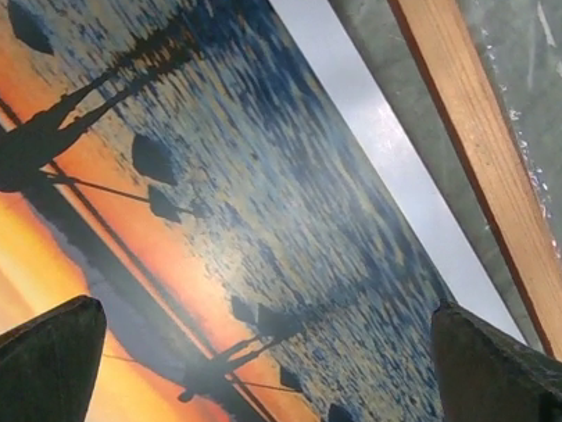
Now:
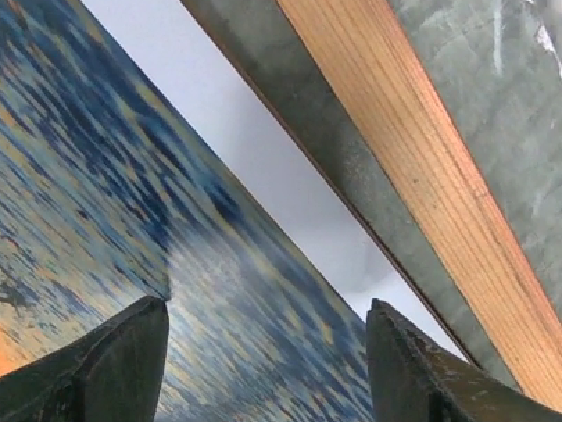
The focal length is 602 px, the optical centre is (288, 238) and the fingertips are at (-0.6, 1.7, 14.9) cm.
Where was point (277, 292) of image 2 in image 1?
[371, 223]
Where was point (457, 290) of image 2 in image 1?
[491, 235]
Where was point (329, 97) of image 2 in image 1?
[421, 95]
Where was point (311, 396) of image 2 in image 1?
[383, 304]
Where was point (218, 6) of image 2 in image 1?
[360, 31]
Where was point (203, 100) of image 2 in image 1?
[344, 88]
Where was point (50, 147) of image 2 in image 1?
[243, 110]
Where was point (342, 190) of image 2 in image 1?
[423, 159]
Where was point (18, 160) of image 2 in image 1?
[221, 117]
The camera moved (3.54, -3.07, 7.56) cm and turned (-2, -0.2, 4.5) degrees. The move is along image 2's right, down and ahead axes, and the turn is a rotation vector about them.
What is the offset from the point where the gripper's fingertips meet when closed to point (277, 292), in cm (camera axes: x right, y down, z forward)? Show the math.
Match in image 1: (371, 223)
Lens distortion: small
Corrected for the turn = (371, 223) rotated by (2, 0.2, -4.5) degrees = (371, 195)
Parallax in y = 195 - 292 = -97 px
Pixels from centre = 195 - 238 = -43 px
Depth = (focal length · move down - pixels from centre · move ahead) / parallax = (602 · (-3.07) - (-43) · 7.56) / (-97) = (-1848.14 - (-325.08)) / (-97) = -1523.06 / (-97) = 15.7 cm
Right of the camera = (x - centre x) · depth / focal length = (277 - 288) · 15.7 / 602 = -0.3 cm
Down from the camera = (y - centre y) · depth / focal length = (292 - 238) · 15.7 / 602 = 1.4 cm
Offset = (right, down, depth) - fingertips = (-0.3, 1.4, 15.7) - (-0.6, 1.7, 14.9) = (0.3, -0.3, 0.8) cm
Would the fingertips close on that exact spot? maybe
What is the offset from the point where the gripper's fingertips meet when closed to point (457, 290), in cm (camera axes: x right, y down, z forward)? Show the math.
Match in image 1: (491, 235)
Lens distortion: small
Corrected for the turn = (491, 235) rotated by (2, 0.2, -4.5) degrees = (492, 198)
Parallax in y = 198 - 290 = -92 px
Pixels from centre = 198 - 238 = -40 px
Depth = (focal length · move down - pixels from centre · move ahead) / parallax = (602 · (-3.07) - (-40) · 7.56) / (-92) = (-1848.14 - (-302.4)) / (-92) = -1545.74 / (-92) = 16.8 cm
Right of the camera = (x - centre x) · depth / focal length = (457 - 288) · 16.8 / 602 = 4.7 cm
Down from the camera = (y - centre y) · depth / focal length = (290 - 238) · 16.8 / 602 = 1.5 cm
Offset = (right, down, depth) - fingertips = (4.7, 1.5, 16.8) - (-0.6, 1.7, 14.9) = (5.3, -0.2, 1.9) cm
Would the fingertips close on that exact spot? no
